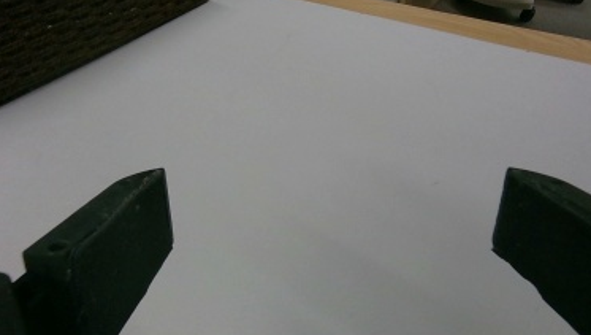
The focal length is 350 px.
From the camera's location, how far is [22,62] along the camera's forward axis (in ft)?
1.187

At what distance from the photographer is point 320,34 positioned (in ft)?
1.367

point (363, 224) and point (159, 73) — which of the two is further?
point (159, 73)

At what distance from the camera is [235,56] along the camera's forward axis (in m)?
0.397

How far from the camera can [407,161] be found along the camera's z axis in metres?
0.266

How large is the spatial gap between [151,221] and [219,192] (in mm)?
182

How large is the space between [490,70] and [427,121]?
10.7 centimetres

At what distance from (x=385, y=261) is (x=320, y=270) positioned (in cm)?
4.0

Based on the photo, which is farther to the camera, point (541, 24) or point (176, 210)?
point (541, 24)

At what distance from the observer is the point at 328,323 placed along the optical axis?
19.2cm

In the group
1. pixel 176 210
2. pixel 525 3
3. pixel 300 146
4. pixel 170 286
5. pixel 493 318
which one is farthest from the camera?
pixel 525 3

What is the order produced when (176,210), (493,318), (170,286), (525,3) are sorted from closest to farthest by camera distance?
(493,318), (170,286), (176,210), (525,3)

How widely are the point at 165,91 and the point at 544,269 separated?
35.8 cm

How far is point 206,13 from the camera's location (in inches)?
19.14

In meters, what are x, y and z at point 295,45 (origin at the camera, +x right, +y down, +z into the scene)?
(0.000, -0.144, 0.402)

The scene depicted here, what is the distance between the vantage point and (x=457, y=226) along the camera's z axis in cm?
22.4

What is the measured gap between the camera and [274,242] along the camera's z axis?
0.752ft

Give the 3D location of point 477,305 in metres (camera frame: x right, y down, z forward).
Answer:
(0.101, 0.076, 0.190)

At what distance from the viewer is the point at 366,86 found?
13.22 inches

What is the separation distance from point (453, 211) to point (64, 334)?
22.6 cm

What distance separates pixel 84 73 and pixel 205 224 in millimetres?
283

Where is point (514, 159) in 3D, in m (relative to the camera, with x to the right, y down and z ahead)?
(0.166, -0.006, 0.258)

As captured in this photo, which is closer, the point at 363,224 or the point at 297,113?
the point at 363,224
